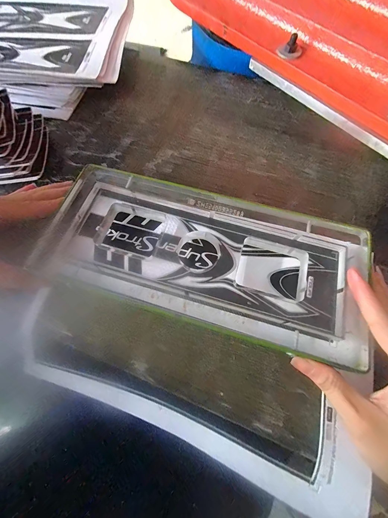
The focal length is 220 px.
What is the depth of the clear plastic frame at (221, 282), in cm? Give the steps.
Edges: (26, 257), (372, 355)
Physical span ~ 36.9 cm
Span in pixels = sqrt((372 - 26)**2 + (355 - 257)**2) = 360 px
Depth = focal length * physical span / span in pixels = 220 * 36.9 / 360 = 22.6 cm
